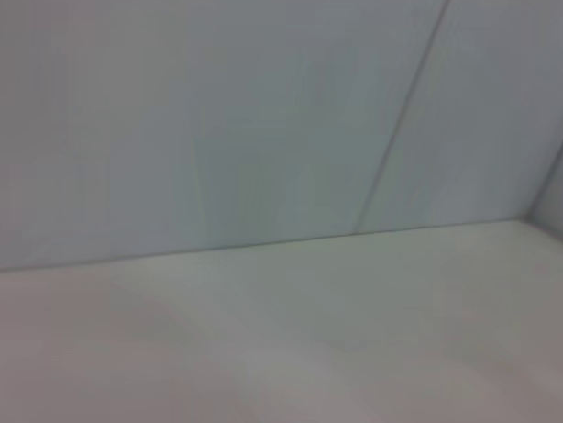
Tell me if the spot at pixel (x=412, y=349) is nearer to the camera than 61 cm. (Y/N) Y
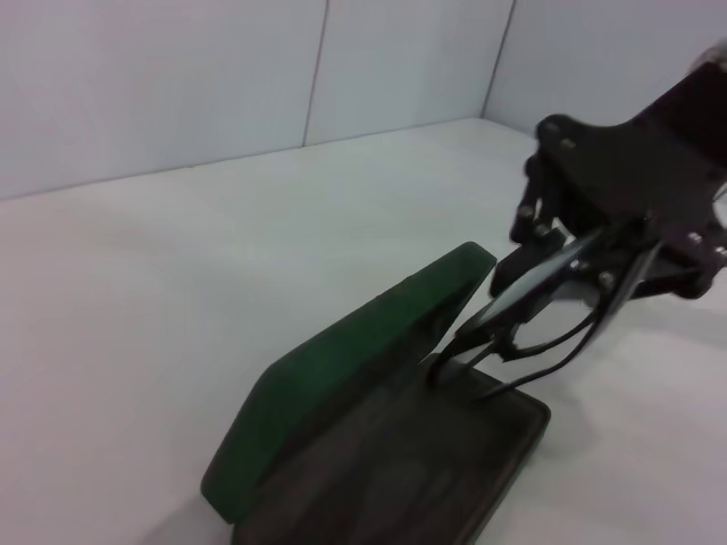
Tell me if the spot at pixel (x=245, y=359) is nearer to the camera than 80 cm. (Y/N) Y
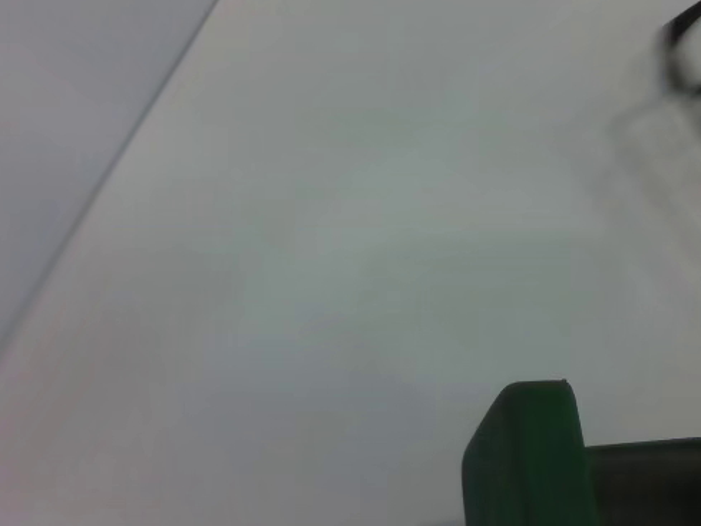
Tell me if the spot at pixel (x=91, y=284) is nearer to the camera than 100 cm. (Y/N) Y
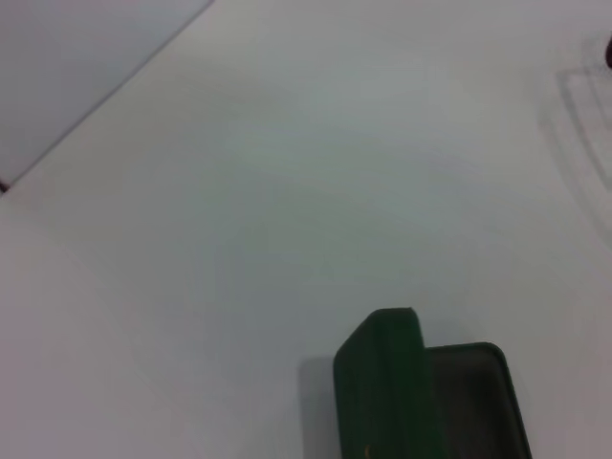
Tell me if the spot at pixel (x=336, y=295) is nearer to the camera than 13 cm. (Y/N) N
